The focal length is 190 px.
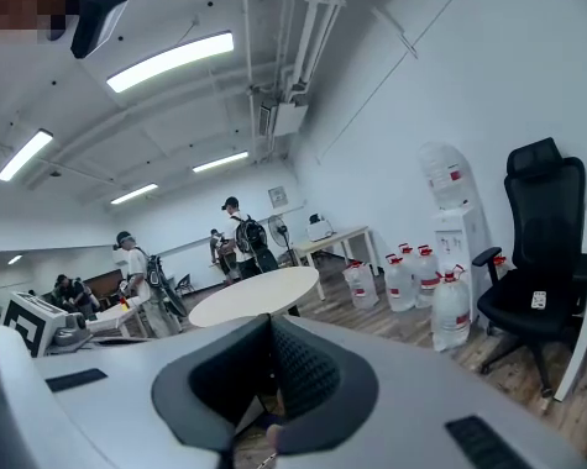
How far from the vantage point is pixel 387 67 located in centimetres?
144.9

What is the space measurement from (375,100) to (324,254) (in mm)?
4584

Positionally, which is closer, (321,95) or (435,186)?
(435,186)

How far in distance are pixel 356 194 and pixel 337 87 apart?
176.0 cm

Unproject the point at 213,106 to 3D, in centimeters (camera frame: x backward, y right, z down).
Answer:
(-294.6, -153.2, -254.5)

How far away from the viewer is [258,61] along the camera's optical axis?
2.305 metres

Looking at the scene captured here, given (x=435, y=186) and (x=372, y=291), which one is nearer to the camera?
(x=435, y=186)

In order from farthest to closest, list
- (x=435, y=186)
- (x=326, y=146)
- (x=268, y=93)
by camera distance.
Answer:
(x=326, y=146) → (x=268, y=93) → (x=435, y=186)

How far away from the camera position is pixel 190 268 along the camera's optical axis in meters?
5.432

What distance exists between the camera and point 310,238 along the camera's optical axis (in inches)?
127.17

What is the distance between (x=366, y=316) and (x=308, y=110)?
12.892 feet

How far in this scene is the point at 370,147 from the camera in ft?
7.682

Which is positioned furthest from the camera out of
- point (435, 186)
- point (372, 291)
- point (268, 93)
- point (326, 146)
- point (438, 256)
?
point (326, 146)

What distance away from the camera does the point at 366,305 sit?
2199 millimetres

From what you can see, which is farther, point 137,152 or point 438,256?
point 137,152

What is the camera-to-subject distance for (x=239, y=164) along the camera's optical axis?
5.546 meters

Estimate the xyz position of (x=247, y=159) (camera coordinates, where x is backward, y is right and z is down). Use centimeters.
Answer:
(-548.4, -142.8, -240.0)

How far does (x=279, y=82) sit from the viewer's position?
99.63 inches

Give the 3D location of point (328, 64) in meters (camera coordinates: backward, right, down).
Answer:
(-2.259, 0.635, -2.646)

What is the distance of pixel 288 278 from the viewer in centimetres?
152.8

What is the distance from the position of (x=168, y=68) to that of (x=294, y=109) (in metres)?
2.318

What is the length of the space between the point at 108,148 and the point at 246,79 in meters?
3.181

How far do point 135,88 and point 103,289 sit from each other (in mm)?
6202
